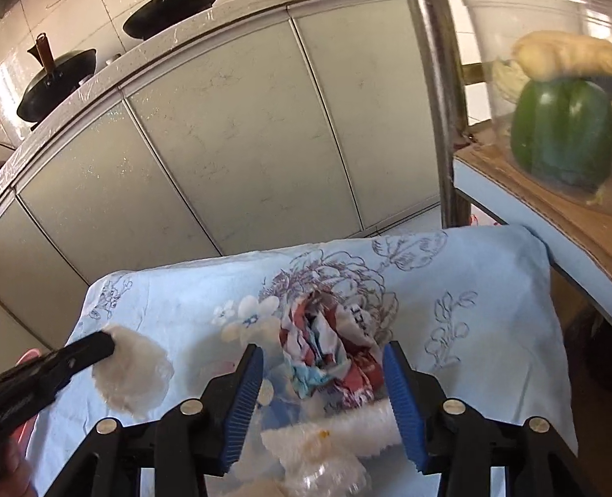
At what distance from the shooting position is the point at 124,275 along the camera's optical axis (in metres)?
0.34

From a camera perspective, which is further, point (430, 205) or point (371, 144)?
point (430, 205)

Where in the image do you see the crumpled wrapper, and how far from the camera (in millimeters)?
(329,346), 146 millimeters

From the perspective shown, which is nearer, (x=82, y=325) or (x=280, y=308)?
(x=280, y=308)

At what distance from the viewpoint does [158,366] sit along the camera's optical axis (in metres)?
0.18

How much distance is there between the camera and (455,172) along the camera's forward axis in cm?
27.4

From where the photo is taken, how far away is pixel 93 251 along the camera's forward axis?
67.0 centimetres

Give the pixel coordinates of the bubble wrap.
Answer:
[307, 482]

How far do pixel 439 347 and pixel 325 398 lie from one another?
3.05 inches

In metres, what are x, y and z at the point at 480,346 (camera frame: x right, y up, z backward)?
(0.102, -0.056, -0.149)

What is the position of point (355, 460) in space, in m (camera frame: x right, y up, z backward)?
(0.022, -0.098, -0.114)

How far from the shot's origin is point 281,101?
24.81 inches

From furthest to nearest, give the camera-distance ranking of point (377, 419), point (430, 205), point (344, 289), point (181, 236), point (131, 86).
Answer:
1. point (430, 205)
2. point (181, 236)
3. point (131, 86)
4. point (344, 289)
5. point (377, 419)

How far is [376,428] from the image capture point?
0.417 ft

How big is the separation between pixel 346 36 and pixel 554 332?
701 millimetres

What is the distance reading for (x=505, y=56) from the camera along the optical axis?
6.55 inches

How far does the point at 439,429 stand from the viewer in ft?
0.21

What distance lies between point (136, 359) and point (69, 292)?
2.600 ft

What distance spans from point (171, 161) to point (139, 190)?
107 millimetres
